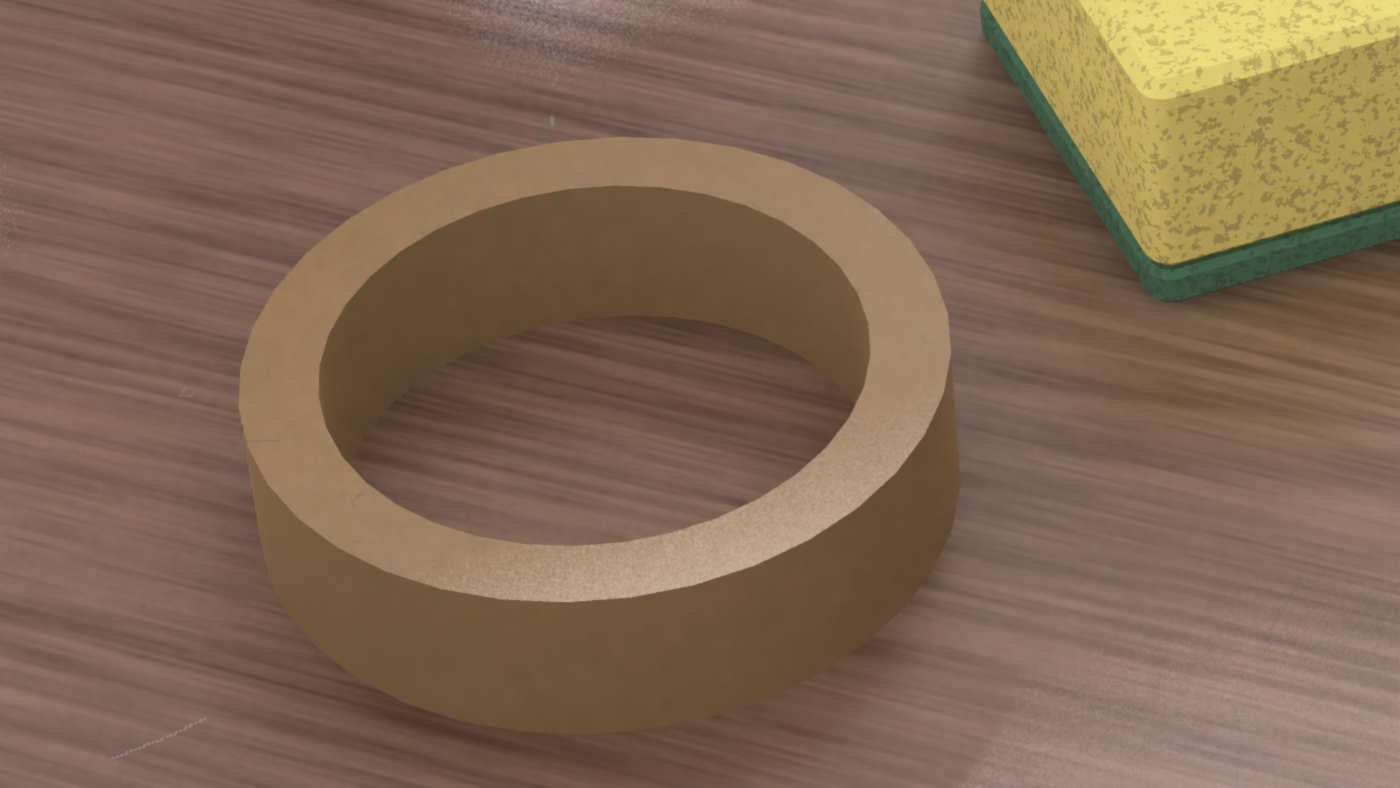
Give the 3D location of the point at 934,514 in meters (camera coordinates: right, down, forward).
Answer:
(0.032, 0.016, 0.903)

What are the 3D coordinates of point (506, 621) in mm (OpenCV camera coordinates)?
(-26, 30, 876)

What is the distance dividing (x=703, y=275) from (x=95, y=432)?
0.089m

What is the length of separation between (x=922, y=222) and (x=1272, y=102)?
2.45 inches

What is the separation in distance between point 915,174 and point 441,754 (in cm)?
13.5

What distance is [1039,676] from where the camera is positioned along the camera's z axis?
2.917 feet

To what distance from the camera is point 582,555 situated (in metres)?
0.879

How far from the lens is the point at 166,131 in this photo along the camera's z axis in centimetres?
99.5

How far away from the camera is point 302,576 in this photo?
89.8cm

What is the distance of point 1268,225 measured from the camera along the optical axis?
0.941 metres

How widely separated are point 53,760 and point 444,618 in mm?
58

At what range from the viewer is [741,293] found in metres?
0.944

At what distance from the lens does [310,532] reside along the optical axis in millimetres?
888

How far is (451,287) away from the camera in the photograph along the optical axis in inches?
37.05

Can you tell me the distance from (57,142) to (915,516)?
0.552 feet

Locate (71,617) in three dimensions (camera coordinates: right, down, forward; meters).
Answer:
(-0.087, 0.031, 0.914)

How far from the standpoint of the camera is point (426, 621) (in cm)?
88.2

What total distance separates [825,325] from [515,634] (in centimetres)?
8.1
